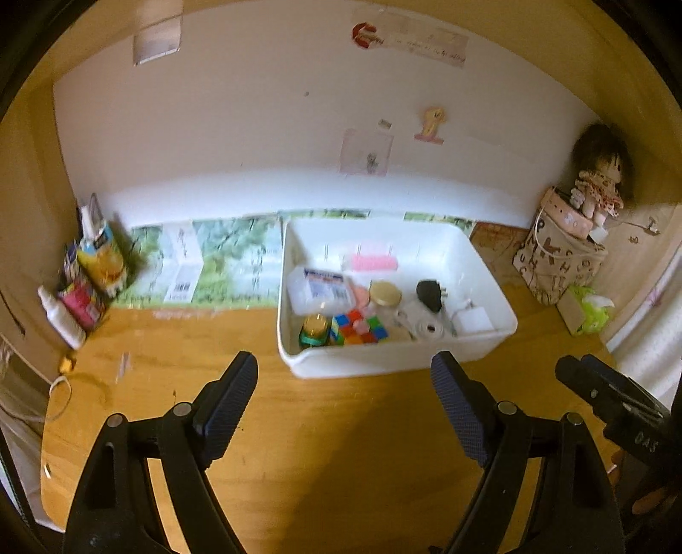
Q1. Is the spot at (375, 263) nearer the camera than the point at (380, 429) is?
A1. No

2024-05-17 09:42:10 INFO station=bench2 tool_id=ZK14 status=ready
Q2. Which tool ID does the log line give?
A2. ZK14

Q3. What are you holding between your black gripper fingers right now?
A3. Nothing, the black fingers are open and empty.

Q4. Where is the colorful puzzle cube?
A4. in the white container

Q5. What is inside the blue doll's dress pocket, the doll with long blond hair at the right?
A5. The doll at the right has dark hair, not blond, and its dress isn't blue.

